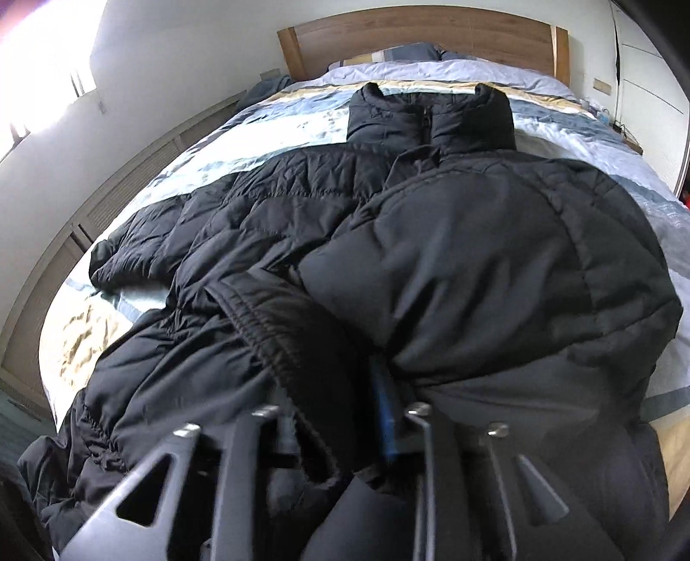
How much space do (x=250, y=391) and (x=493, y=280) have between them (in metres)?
0.131

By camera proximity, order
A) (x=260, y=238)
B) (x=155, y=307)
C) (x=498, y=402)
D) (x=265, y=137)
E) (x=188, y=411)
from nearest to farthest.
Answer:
(x=498, y=402) → (x=188, y=411) → (x=260, y=238) → (x=155, y=307) → (x=265, y=137)

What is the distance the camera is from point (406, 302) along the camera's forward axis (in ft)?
0.364

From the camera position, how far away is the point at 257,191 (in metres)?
0.310

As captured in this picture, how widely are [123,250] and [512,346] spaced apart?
18.83 inches

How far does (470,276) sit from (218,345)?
0.148 meters

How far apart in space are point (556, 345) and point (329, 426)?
0.106 metres

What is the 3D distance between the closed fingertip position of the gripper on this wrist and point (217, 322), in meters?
0.103

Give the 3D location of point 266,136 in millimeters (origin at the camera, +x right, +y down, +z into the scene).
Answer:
(-209, -428, 625)

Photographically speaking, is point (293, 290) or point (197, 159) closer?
point (293, 290)

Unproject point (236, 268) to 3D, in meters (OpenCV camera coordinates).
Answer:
(-0.085, -0.018, 0.202)

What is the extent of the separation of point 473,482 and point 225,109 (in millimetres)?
2138

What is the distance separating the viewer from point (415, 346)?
4.32 inches

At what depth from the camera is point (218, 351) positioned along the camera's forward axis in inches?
5.82

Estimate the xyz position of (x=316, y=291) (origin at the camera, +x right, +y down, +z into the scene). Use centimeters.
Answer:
(-1.2, 0.0, 12.7)

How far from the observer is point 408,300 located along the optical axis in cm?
11.1

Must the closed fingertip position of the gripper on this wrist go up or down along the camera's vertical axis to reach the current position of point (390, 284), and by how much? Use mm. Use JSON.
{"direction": "up", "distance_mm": 39}

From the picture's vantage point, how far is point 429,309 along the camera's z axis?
10.9 cm

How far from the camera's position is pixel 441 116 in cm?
31.0

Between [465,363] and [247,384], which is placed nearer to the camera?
[465,363]

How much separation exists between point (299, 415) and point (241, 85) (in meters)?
2.287

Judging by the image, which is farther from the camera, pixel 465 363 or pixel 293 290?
pixel 293 290

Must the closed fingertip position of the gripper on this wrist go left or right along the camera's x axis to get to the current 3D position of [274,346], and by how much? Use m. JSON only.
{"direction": "left", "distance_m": 0.025}

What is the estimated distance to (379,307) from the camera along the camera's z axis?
0.379 ft

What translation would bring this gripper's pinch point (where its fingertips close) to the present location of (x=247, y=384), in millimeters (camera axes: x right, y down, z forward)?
(-52, 14, 2)

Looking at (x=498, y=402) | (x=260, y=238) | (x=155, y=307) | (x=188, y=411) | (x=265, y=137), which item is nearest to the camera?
(x=498, y=402)

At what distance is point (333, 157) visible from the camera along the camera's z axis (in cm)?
30.5
